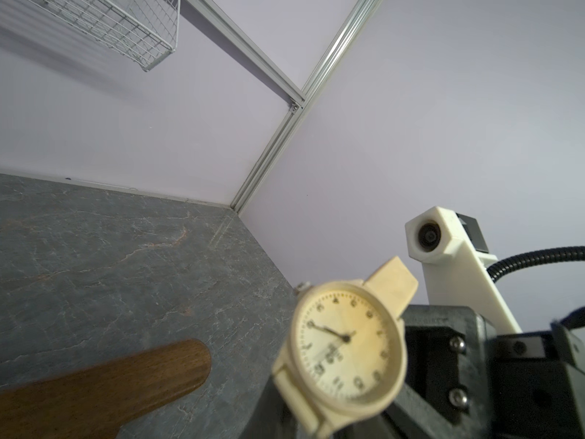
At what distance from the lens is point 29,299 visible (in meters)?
0.31

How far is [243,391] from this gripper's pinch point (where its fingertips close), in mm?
344

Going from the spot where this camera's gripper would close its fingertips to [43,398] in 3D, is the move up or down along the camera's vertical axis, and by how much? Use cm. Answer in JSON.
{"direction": "down", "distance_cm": 6.8}

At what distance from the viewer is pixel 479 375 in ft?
0.29

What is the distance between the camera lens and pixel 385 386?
59 millimetres

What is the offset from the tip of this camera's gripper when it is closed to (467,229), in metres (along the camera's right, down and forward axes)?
(0.105, -0.043, 0.054)

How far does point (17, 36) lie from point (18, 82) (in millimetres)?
60

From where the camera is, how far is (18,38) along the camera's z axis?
1.211ft

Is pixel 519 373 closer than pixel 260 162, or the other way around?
pixel 519 373

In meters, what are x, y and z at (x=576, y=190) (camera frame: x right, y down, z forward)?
(0.542, -0.053, 0.431)

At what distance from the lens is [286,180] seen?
2.547 feet

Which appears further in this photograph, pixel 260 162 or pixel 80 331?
pixel 260 162

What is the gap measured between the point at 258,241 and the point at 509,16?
81.7cm

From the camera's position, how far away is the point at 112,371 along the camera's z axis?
0.22m

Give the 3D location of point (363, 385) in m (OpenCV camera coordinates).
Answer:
(0.018, 0.038, 0.061)

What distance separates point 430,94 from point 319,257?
1.573 feet

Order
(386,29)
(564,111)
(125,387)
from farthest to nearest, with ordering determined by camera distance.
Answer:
(386,29) → (564,111) → (125,387)

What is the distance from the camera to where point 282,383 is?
2.49 inches

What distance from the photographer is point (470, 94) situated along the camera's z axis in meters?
0.53

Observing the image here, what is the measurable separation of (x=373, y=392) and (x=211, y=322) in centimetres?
42.1

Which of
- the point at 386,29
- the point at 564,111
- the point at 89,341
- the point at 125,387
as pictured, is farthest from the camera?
the point at 386,29

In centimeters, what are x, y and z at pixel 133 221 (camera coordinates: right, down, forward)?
(-30.8, 0.3, 50.4)

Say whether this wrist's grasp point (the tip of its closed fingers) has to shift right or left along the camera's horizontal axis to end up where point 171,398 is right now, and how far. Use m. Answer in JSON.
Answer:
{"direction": "left", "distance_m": 0.120}

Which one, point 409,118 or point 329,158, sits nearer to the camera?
point 409,118

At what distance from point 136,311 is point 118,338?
0.04 meters

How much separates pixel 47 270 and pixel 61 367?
0.425 feet

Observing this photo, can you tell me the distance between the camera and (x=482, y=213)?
0.51 metres
